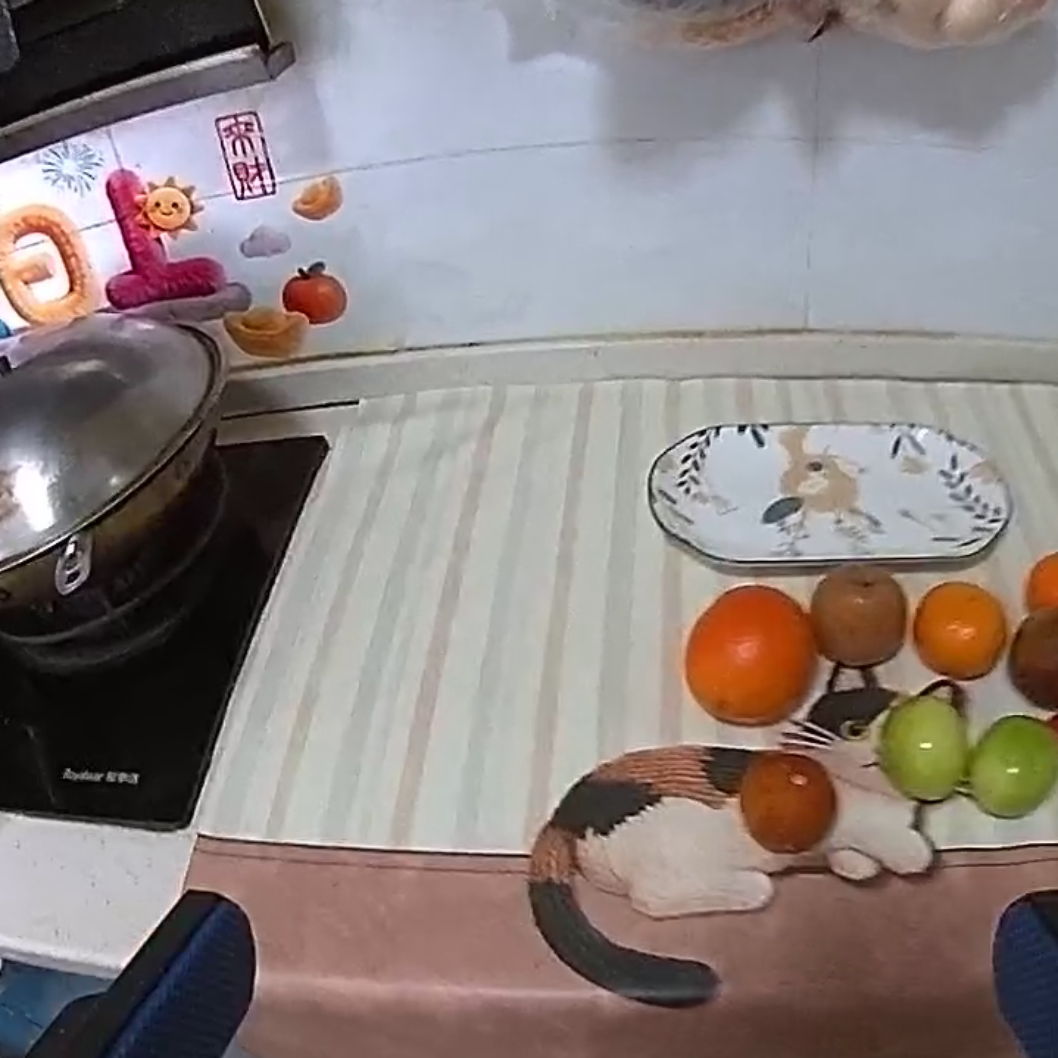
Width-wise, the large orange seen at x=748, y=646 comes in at 0.079 m.
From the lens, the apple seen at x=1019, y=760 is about 0.477 m away.
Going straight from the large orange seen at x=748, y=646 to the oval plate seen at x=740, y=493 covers 0.204 m.
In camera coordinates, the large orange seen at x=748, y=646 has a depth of 0.519 m.
